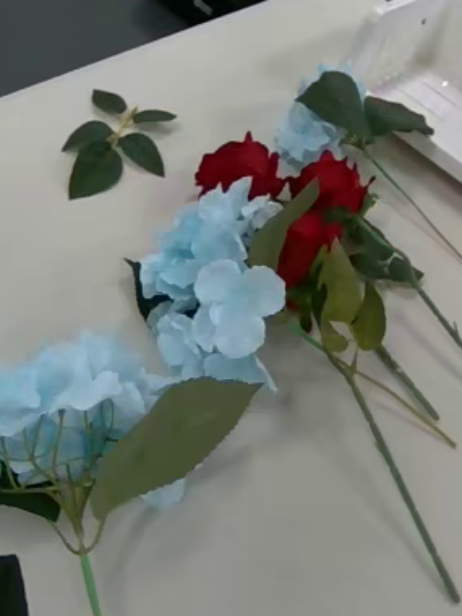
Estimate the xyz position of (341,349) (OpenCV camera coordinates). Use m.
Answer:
(0.083, 0.031, 0.479)

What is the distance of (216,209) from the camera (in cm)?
44.9

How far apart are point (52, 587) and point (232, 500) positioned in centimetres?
12.2

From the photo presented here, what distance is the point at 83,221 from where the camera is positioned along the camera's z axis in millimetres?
545

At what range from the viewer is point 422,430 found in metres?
0.516

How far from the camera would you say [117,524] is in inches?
16.07

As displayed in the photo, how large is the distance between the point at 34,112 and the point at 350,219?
31.9 cm

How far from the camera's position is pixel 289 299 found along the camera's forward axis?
20.87 inches

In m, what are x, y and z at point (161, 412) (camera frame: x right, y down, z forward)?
(-0.038, 0.057, 0.361)

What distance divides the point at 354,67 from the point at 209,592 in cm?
59.8

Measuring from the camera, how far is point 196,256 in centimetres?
44.8

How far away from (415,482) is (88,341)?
0.278 m

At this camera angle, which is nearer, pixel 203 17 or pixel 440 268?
pixel 440 268

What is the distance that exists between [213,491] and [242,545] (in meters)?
0.039

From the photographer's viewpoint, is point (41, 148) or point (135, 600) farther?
point (41, 148)

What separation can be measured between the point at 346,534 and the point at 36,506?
0.208 m

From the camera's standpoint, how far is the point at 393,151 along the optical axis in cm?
75.1

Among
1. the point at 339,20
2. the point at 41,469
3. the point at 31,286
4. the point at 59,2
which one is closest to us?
the point at 41,469

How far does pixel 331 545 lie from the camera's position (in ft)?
1.435

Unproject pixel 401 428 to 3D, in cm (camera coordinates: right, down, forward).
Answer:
(13.7, 9.7, 51.1)

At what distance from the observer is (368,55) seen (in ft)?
2.465

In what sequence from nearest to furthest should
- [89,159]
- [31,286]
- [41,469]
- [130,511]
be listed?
1. [41,469]
2. [130,511]
3. [31,286]
4. [89,159]
